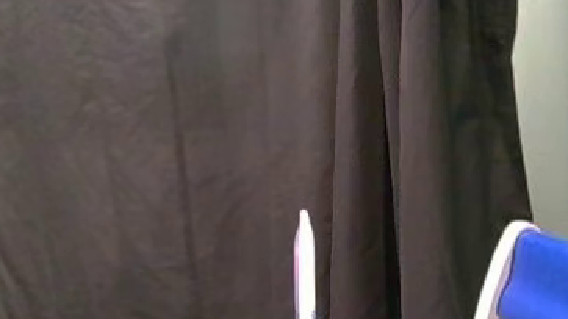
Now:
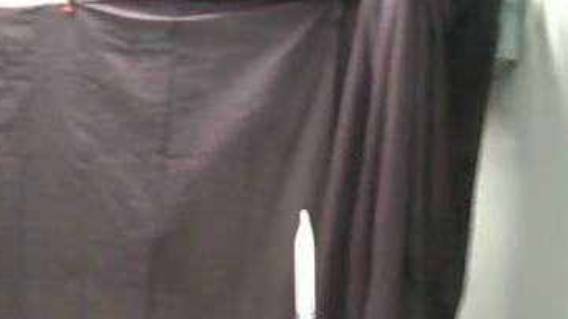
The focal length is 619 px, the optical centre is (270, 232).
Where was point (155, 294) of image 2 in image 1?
[178, 99]
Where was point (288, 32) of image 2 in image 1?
out of view
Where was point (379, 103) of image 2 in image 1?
out of view
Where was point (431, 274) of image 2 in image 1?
[474, 0]
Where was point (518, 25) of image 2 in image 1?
out of view
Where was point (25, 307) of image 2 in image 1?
[51, 139]
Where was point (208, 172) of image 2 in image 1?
out of view
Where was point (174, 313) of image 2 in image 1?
[201, 115]
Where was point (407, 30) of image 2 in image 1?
out of view
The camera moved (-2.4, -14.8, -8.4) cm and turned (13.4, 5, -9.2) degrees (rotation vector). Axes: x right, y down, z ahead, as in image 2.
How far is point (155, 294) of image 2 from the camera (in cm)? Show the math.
Same point in image 1: (178, 99)
Lens distortion: small
With the camera's turn undone = (178, 99) rotated by (-13.4, -5, 9.2) degrees = (136, 227)
Disparity in y = 227 - 294 = -67 px
Pixels from centre = 227 - 232 = -5 px
Depth = (focal length * move down - pixels from centre * move ahead) / disparity = (619 * (-14.8) - (-5) * (-8.4)) / (-67) = (-9161.2 - 42) / (-67) = -9203.2 / (-67) = 137.4 cm
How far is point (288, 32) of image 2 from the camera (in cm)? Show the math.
Same point in image 1: out of view, so can't triangulate
Depth by eye ~ 138.0 cm
